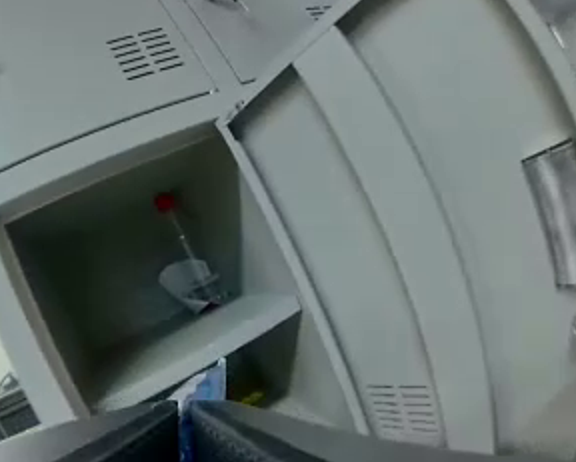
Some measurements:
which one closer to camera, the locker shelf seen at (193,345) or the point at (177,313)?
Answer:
the locker shelf seen at (193,345)
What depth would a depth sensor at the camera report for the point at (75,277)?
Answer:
49.4 centimetres
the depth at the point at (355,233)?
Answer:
27.6 centimetres
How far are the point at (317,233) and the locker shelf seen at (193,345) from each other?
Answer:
18.7 centimetres
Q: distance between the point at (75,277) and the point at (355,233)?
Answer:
53.0 centimetres
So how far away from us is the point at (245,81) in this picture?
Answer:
32.5 centimetres
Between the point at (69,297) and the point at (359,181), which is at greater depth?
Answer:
the point at (69,297)
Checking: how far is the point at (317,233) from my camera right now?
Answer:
29.9 centimetres
